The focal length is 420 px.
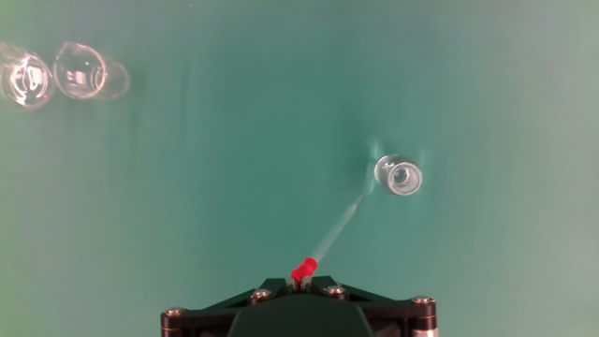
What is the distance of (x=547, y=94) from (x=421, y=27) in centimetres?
17.4

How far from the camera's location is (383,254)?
55.1 centimetres

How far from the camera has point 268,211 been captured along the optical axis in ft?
1.81

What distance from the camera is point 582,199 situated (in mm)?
532

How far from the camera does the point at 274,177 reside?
546 millimetres

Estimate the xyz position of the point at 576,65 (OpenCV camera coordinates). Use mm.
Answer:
(331, -133, 513)

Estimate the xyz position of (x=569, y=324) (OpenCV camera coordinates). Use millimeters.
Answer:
(349, 196, 553)

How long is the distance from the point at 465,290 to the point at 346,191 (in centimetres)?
20.2

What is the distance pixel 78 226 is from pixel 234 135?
0.798 feet

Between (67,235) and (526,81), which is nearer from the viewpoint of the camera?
(526,81)

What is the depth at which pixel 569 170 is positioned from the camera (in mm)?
528

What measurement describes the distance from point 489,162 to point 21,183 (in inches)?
23.92

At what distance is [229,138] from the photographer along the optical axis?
0.54 metres

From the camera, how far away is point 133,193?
1.825ft

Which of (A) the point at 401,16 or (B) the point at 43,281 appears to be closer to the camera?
(A) the point at 401,16

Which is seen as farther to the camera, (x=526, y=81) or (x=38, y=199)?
(x=38, y=199)

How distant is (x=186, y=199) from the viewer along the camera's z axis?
0.55m

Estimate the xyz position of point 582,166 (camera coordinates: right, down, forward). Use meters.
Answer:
(0.348, -0.010, 0.527)

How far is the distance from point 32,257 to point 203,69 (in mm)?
345

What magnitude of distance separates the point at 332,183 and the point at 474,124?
19.0 centimetres

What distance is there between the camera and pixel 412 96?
1.727ft
